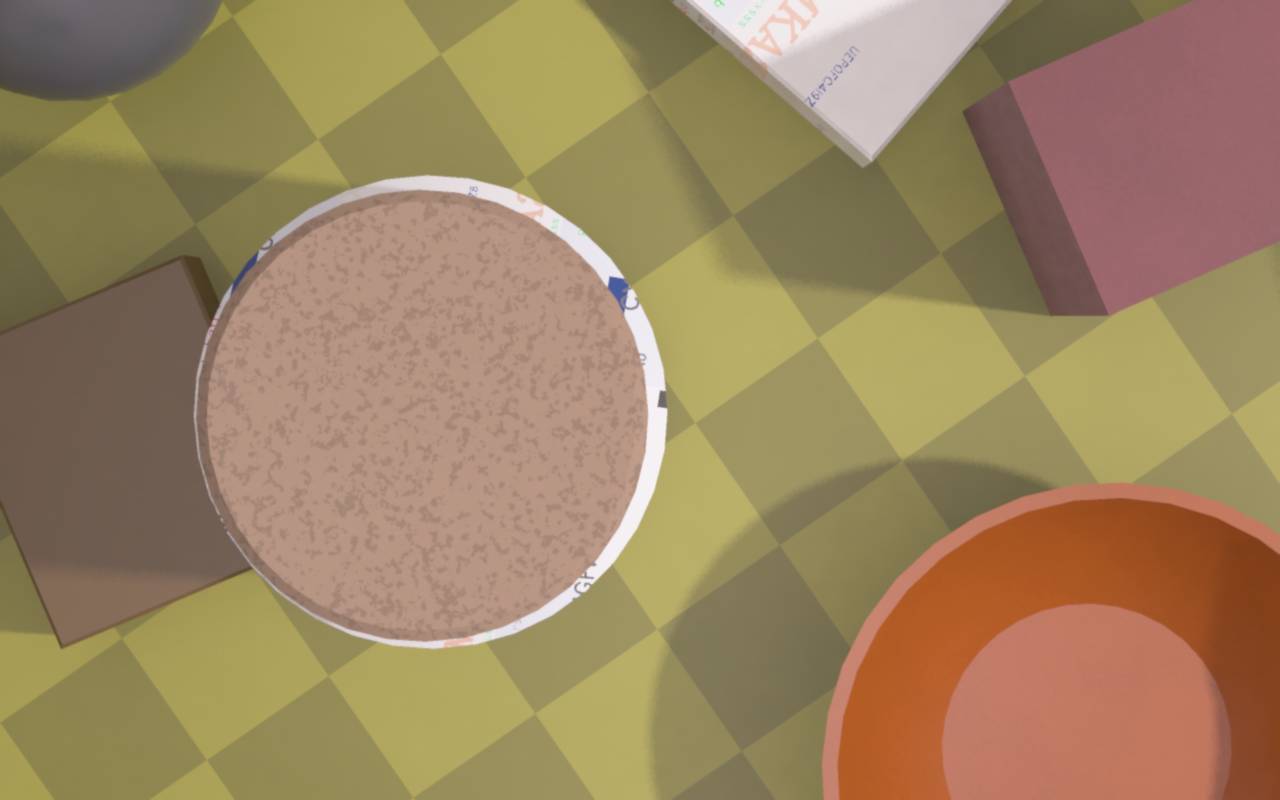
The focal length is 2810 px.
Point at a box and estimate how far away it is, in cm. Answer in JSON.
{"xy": [112, 451], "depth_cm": 55.6}
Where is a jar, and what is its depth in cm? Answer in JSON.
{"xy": [430, 412], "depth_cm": 44.9}
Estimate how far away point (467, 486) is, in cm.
44.9
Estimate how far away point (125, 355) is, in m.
0.555
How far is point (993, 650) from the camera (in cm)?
57.7
